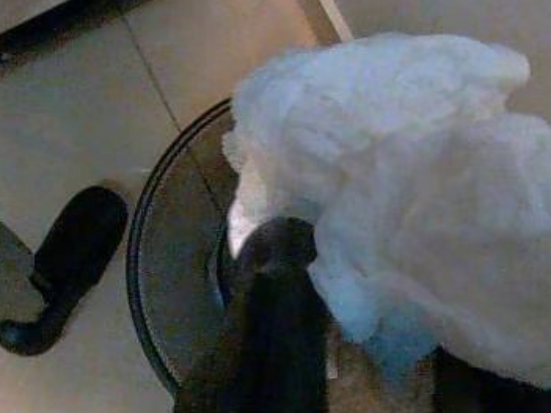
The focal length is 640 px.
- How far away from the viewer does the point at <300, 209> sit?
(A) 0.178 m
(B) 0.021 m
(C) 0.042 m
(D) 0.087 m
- (D)
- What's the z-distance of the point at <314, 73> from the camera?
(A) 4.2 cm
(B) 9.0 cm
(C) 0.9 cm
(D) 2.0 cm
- (B)
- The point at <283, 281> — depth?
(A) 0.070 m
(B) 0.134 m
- (A)
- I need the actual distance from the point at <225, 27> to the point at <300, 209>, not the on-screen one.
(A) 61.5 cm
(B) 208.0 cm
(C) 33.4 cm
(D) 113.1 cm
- (A)
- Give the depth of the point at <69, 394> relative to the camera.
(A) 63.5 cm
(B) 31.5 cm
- (A)
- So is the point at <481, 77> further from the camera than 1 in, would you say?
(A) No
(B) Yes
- (B)
